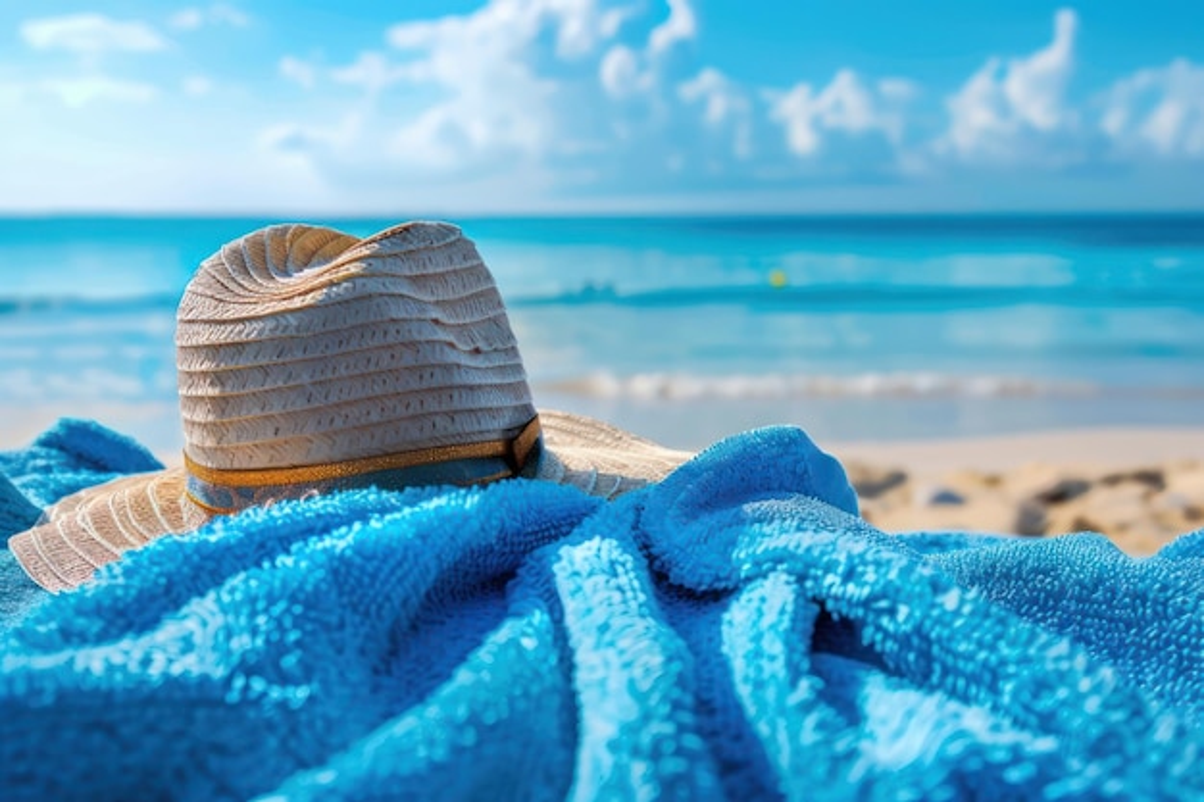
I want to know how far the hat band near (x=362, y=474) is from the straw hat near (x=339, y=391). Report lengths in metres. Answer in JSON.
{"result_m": 0.042}
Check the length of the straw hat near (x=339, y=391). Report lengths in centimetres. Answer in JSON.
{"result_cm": 34.4}
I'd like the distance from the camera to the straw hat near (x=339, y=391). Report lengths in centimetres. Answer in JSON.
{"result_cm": 86.0}
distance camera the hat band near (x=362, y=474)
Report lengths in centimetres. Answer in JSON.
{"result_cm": 85.8}
